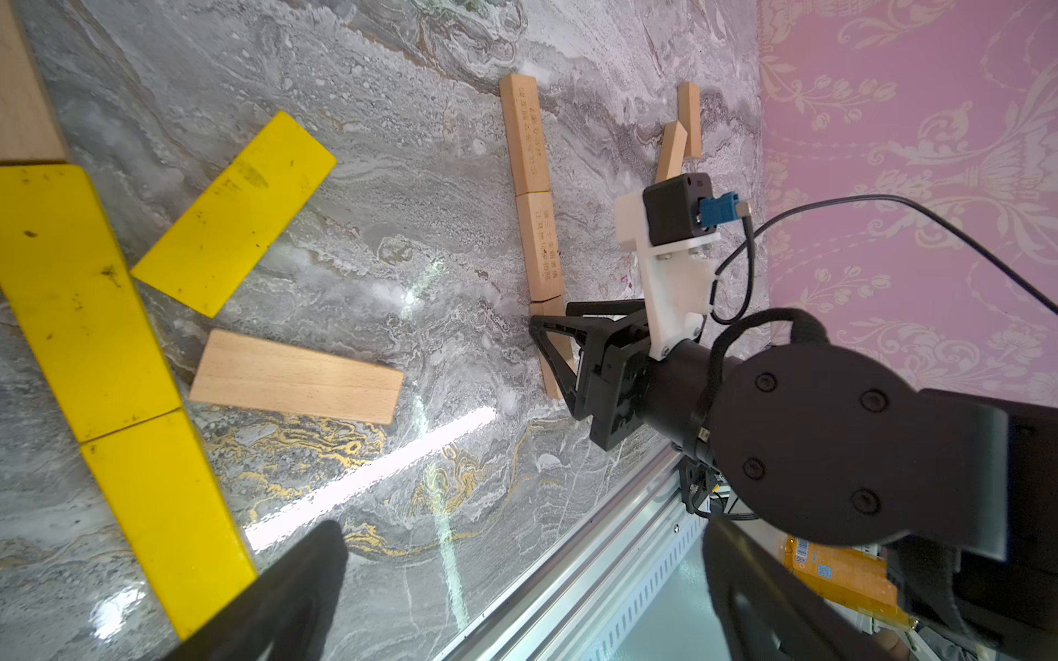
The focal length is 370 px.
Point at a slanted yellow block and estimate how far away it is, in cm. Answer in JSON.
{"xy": [204, 255], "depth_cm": 15.4}
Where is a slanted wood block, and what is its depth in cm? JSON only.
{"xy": [689, 95], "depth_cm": 41.6}
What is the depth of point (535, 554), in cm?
30.9
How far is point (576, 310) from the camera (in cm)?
30.3
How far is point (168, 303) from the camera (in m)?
0.159
